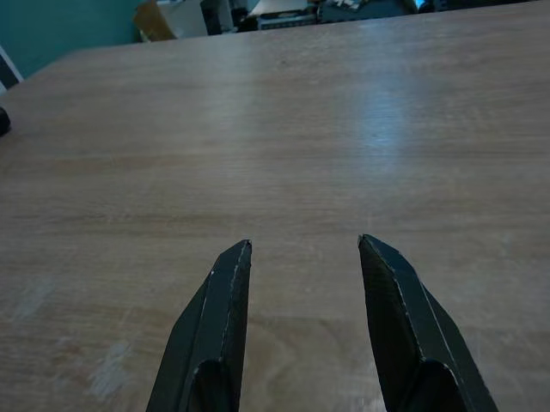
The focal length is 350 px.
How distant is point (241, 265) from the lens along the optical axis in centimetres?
8.9

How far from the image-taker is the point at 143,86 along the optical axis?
0.463m

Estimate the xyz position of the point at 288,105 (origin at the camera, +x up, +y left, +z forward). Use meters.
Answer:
(0.105, -0.008, 0.364)

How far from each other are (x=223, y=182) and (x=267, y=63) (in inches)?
9.64

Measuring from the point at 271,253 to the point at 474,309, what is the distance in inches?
4.53

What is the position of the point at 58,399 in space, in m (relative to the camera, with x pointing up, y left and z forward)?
(-0.095, 0.109, 0.171)

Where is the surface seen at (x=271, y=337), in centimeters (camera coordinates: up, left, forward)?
(-6.7, 0.5, 17.7)

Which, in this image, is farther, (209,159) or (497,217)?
(209,159)

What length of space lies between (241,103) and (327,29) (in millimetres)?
246

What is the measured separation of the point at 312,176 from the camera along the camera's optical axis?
273 mm

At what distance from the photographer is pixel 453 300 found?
0.183m

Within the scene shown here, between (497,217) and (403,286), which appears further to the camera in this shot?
(497,217)

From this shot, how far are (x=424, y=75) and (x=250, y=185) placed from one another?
24.1 centimetres

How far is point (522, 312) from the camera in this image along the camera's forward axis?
6.89 inches

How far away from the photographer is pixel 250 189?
270mm

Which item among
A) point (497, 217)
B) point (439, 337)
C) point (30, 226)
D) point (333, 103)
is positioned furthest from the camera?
point (333, 103)

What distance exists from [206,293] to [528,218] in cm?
22.1

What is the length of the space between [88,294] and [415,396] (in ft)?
0.670

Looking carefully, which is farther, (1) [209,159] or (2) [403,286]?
(1) [209,159]

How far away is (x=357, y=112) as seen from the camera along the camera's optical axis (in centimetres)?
33.8

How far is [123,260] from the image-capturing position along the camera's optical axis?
233 mm

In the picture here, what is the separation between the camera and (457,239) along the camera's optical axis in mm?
212

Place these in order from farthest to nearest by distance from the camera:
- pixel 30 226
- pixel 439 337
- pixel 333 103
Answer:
pixel 333 103 → pixel 30 226 → pixel 439 337
